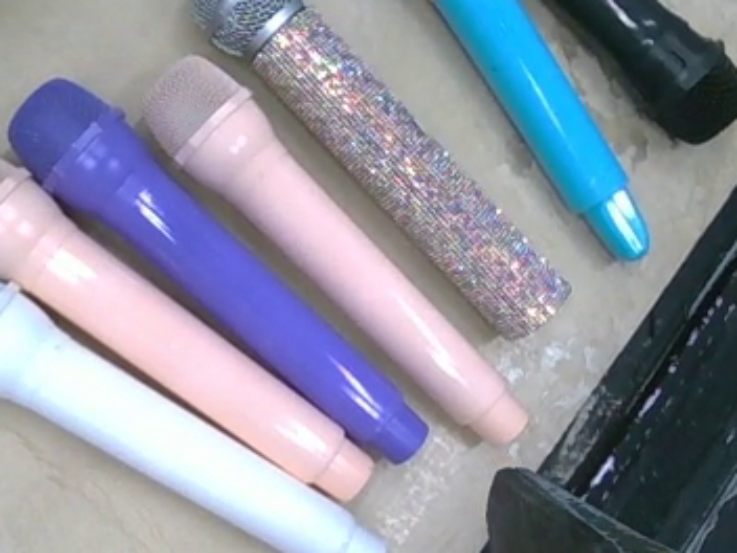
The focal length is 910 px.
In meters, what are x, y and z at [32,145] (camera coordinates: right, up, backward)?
(-0.144, 0.056, -0.375)

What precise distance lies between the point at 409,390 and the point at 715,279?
7.39 inches

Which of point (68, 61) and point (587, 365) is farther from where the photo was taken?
point (587, 365)

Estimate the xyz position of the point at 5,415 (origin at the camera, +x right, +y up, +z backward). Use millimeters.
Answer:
(-164, -63, -388)

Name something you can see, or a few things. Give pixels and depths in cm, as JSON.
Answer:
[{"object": "glitter microphone", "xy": [400, 170], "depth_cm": 42.7}, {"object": "purple microphone", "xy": [212, 264], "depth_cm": 39.4}, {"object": "blue microphone", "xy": [495, 34], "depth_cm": 46.3}, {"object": "peach microphone", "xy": [128, 317], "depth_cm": 38.1}, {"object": "white microphone", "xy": [139, 422], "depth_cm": 37.1}]

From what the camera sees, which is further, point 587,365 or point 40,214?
point 587,365

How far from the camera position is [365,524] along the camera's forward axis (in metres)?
0.431

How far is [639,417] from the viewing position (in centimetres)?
48.5

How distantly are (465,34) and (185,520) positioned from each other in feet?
0.903

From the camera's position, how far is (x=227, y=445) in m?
0.384

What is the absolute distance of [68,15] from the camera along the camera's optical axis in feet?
1.406

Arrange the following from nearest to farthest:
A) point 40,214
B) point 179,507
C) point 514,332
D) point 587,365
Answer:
point 40,214, point 179,507, point 514,332, point 587,365

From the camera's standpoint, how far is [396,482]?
440 mm

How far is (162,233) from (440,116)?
0.554 feet

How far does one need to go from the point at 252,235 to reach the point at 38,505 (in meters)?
0.160

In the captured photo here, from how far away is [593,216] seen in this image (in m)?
0.476

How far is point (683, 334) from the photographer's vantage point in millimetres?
503

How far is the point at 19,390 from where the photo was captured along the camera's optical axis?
1.176 feet
